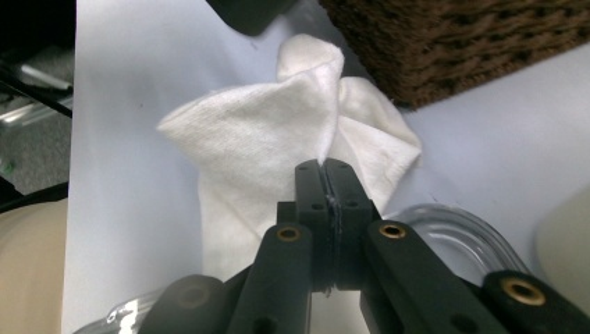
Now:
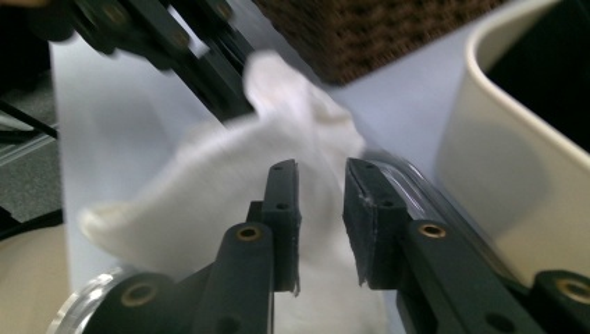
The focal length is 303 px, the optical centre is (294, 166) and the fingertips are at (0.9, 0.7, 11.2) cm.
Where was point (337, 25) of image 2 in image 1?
[428, 36]
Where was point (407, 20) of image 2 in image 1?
[516, 35]
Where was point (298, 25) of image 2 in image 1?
[367, 25]
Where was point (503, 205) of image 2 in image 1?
out of view
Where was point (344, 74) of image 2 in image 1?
[418, 96]
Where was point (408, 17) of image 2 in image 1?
[519, 31]
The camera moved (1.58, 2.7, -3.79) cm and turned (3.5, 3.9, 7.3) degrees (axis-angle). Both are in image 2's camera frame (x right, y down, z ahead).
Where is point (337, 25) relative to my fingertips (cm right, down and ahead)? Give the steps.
Same point in image 1: (428, 36)
Lens distortion: small
Corrected for the turn = (428, 36) rotated by (-3.5, -3.9, -7.3) degrees = (386, 47)
Parallax in x = 386 - 337 = 49 px
Pixels from centre = 386 - 294 = 92 px
Depth = (focal length * move right - pixels from centre * move ahead) / parallax = (303 * 1.58 - 92 * (-3.79)) / 49 = (478.74 - (-348.68)) / 49 = 827.42 / 49 = 16.9 cm
Right of the camera = (x - centre x) * depth / focal length = (337 - 294) * 16.9 / 303 = 2.4 cm
Down from the camera = (y - centre y) * depth / focal length = (25 - 166) * 16.9 / 303 = -7.9 cm
Offset = (right, down, depth) - fingertips = (2.4, -7.9, 16.9) - (0.9, 0.7, 11.2) = (1.5, -8.6, 5.7) cm
Between the fingers? no
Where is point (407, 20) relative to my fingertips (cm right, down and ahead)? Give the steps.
Same point in image 1: (516, 35)
Lens distortion: small
Corrected for the turn = (516, 35) rotated by (-3.5, -3.9, -7.3) degrees = (465, 38)
Parallax in x = 465 - 407 = 58 px
Pixels from centre = 465 - 294 = 171 px
Depth = (focal length * move right - pixels from centre * move ahead) / parallax = (303 * 1.58 - 171 * (-3.79)) / 58 = (478.74 - (-648.09)) / 58 = 1126.83 / 58 = 19.4 cm
Right of the camera = (x - centre x) * depth / focal length = (407 - 294) * 19.4 / 303 = 7.2 cm
Down from the camera = (y - centre y) * depth / focal length = (20 - 166) * 19.4 / 303 = -9.3 cm
Offset = (right, down, depth) - fingertips = (7.2, -9.3, 19.4) - (0.9, 0.7, 11.2) = (6.3, -10.0, 8.2) cm
Between the fingers? no
